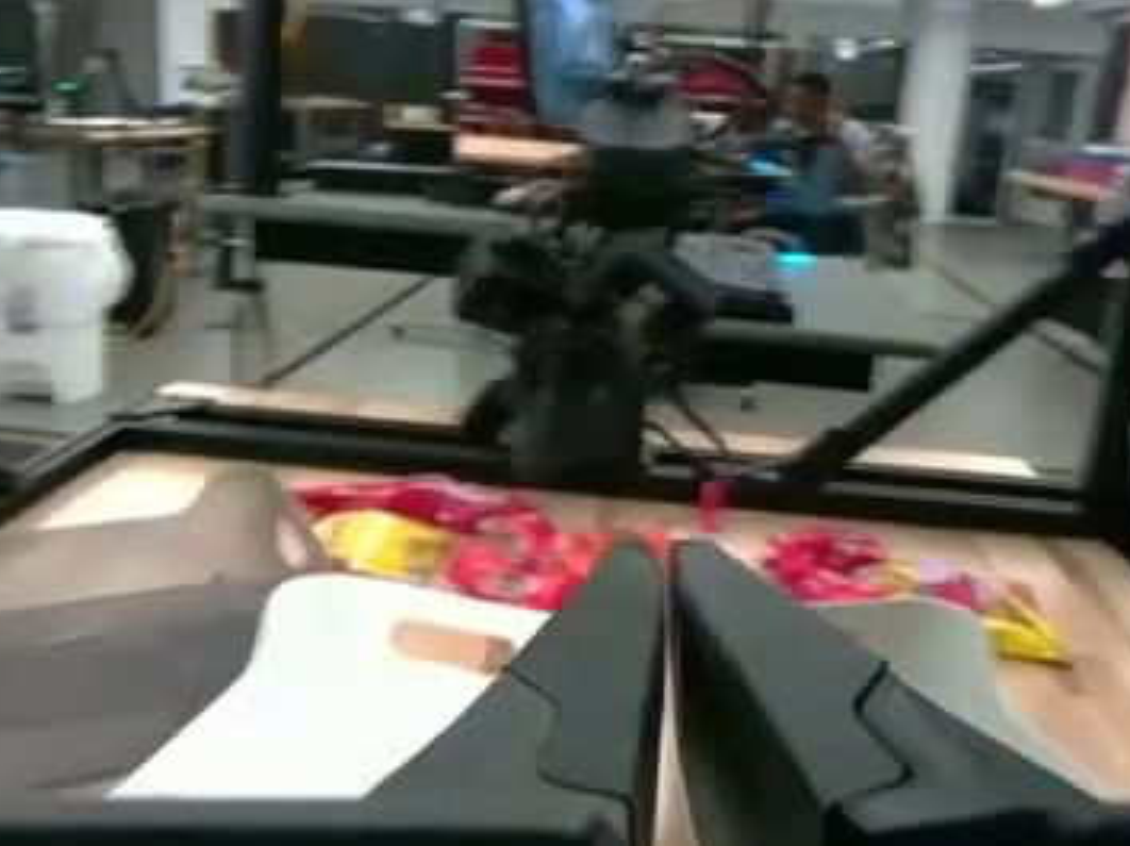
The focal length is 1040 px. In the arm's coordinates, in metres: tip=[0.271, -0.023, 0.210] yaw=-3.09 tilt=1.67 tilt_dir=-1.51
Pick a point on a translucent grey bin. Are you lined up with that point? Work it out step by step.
Translucent grey bin: pixel (4, 659)
Spot straight below the gripper: below the picture
Gap right in the picture: about -0.204 m
Gap up in the picture: about 0.239 m
Picture right, in the arm's axes = (cos(yaw), sin(yaw)) = (cos(-3.09), sin(-3.09)) = (-0.999, -0.052)
Picture up, in the arm's axes = (-sin(yaw), cos(yaw)) = (0.052, -0.999)
Move = gap right * picture right + gap up * picture up = -0.204 * (-0.999, -0.052) + 0.239 * (0.052, -0.999) = (0.216, -0.228) m
New position = tip + move = (0.271, -0.023) + (0.216, -0.228) = (0.487, -0.251) m
Length of the move = sqrt(0.216^2 + (-0.228)^2) = 0.314 m
Lined up (within 0.02 m)? 0.314 >= 0.02, so no
